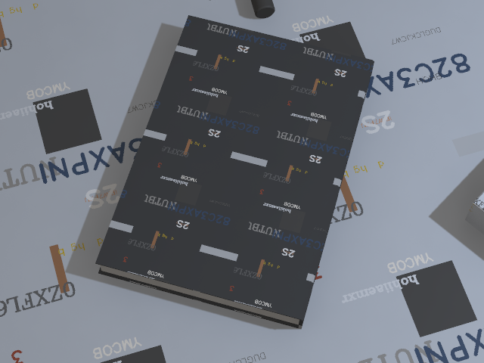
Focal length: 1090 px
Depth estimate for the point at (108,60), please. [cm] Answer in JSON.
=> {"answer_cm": 76.5}
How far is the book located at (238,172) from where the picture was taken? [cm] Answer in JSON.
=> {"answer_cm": 70.7}
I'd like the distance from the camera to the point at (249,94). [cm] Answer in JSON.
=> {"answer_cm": 73.3}
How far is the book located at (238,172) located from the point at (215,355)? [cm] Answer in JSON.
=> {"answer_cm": 11.9}
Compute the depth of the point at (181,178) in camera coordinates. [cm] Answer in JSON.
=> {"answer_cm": 70.4}
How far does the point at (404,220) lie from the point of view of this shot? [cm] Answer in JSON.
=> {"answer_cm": 71.1}
